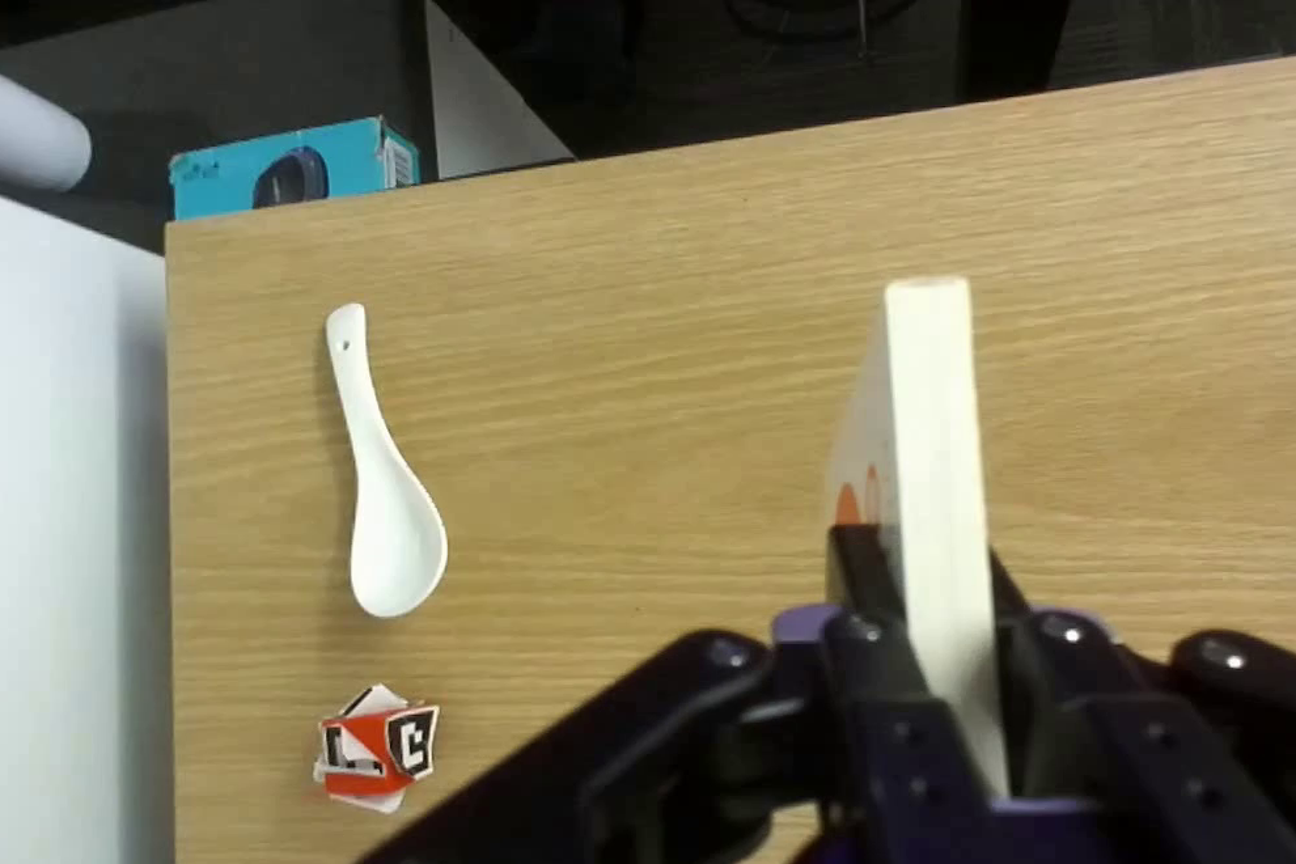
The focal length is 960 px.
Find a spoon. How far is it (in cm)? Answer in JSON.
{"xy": [401, 551], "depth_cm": 40.1}
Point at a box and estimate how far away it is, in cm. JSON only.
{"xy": [348, 159], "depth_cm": 62.7}
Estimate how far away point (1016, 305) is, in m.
0.369
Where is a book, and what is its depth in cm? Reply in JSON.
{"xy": [906, 473], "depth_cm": 14.4}
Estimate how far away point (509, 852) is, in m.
0.087
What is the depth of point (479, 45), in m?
0.948
